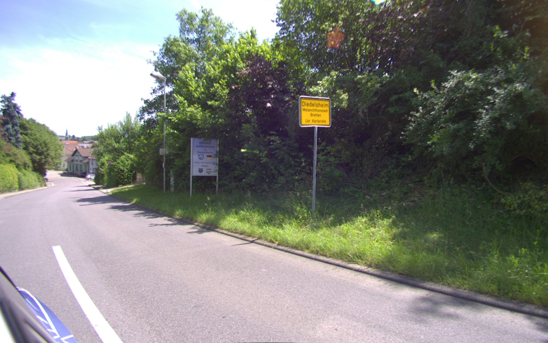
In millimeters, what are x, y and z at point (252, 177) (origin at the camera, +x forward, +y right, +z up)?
(10303, -631, -226)

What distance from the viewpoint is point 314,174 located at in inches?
373

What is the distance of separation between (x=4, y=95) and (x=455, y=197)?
66.9m

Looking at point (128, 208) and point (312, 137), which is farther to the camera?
point (128, 208)

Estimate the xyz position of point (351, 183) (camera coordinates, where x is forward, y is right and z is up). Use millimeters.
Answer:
(8034, 2313, -342)

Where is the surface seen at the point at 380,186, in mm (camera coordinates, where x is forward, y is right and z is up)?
(7605, 2945, -407)

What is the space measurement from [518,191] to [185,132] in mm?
11251

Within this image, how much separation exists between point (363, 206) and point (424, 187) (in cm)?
145

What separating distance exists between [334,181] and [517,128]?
399 cm

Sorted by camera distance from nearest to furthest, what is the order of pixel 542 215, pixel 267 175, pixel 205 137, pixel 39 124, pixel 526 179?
pixel 542 215, pixel 526 179, pixel 267 175, pixel 205 137, pixel 39 124

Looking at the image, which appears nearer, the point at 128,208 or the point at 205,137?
the point at 205,137

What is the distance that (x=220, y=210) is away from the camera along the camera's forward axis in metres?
8.66

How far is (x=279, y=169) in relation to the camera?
931cm

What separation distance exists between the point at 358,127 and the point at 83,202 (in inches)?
595

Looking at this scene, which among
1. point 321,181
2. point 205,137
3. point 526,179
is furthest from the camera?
point 205,137

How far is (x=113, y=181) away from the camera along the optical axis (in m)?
29.8

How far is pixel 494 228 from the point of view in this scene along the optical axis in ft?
15.9

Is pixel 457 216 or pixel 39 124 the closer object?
pixel 457 216

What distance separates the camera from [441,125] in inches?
237

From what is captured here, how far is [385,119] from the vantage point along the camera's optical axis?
346 inches

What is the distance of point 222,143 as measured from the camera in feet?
38.6

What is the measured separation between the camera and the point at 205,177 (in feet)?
42.7

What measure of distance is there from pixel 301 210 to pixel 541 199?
441cm
